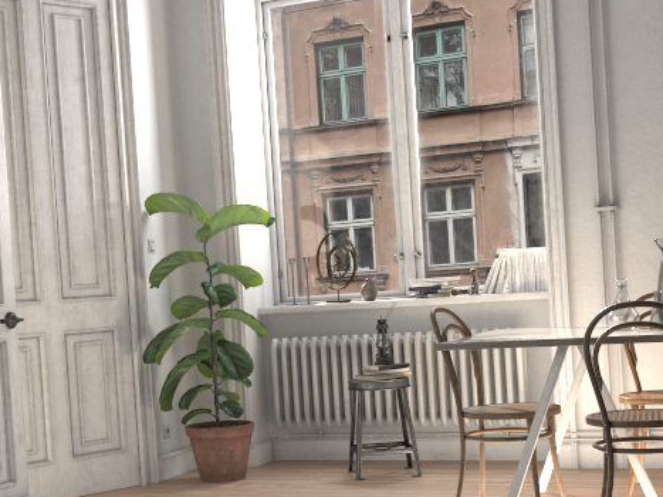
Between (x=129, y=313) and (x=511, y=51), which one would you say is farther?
(x=511, y=51)

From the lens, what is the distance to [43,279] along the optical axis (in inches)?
258

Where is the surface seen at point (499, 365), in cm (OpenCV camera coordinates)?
(92, 65, 706)

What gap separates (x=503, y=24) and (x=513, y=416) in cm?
280

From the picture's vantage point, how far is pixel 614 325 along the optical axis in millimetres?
5000

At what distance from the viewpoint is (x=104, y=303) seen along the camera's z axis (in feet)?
22.4

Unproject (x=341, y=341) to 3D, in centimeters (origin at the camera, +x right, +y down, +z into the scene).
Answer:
(6, 54, 738)

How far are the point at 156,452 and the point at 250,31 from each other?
2678 millimetres

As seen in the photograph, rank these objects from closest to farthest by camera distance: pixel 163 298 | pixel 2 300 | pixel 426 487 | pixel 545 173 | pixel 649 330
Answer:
1. pixel 649 330
2. pixel 2 300
3. pixel 426 487
4. pixel 545 173
5. pixel 163 298

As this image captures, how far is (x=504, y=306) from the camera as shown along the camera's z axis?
7.23 meters

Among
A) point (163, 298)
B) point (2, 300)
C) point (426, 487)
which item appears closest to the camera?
point (2, 300)

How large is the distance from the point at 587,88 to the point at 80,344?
299cm

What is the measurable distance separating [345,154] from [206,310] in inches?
50.5

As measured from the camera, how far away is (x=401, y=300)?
737 cm

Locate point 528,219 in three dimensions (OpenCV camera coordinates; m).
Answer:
(1.12, -0.16, 7.43)

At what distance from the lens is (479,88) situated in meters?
7.53

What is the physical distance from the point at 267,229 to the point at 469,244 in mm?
1261

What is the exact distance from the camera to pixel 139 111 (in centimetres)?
722

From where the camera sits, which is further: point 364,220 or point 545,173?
point 364,220

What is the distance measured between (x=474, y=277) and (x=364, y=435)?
113 cm

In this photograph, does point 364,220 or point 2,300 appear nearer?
point 2,300

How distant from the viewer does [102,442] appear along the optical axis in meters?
6.77

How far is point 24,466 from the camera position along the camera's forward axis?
5.90 meters
